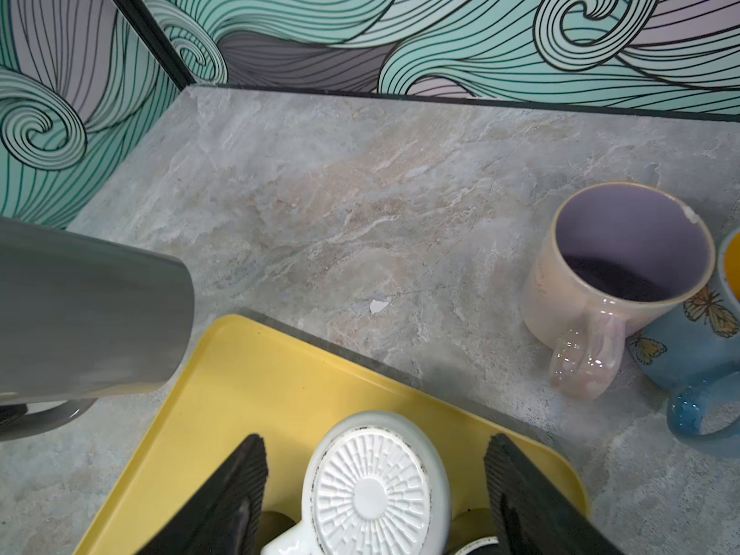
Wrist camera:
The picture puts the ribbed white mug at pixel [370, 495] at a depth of 188 mm.
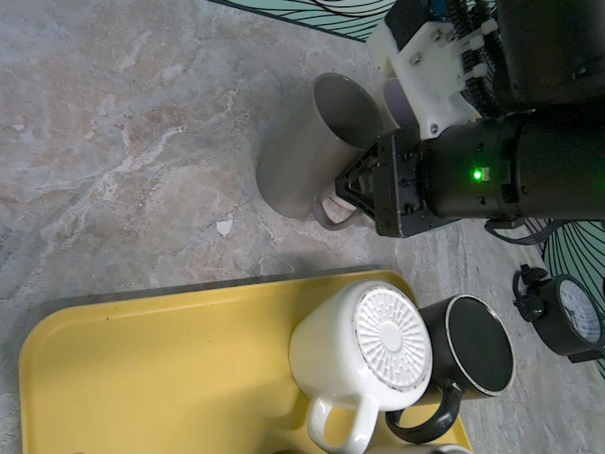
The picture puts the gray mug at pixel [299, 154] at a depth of 338 mm.
